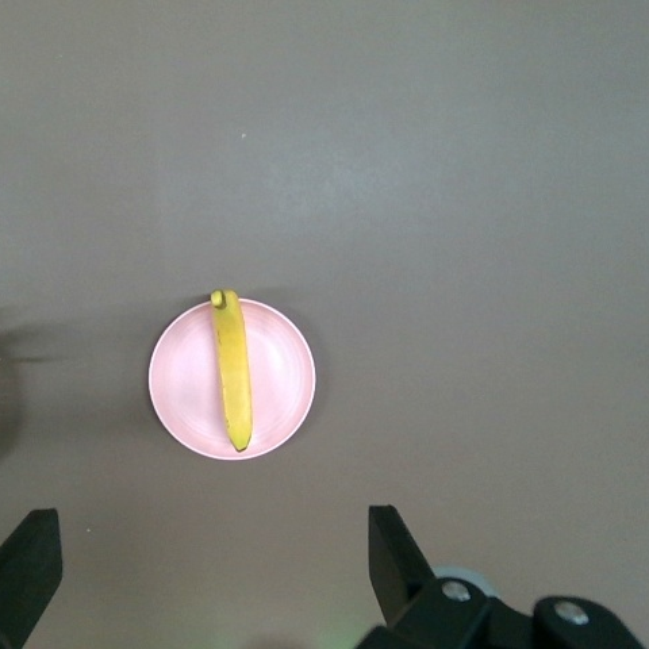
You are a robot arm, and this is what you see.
the yellow banana forward separation from fingertips along the gripper's axis: 436 millimeters
